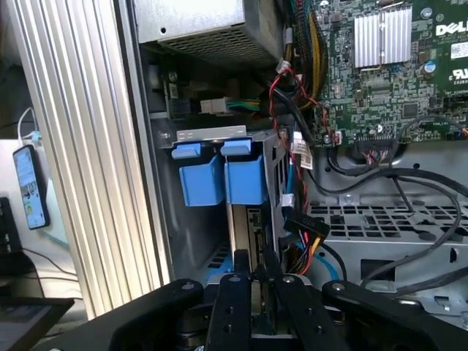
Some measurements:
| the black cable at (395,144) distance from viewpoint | 262 mm. |
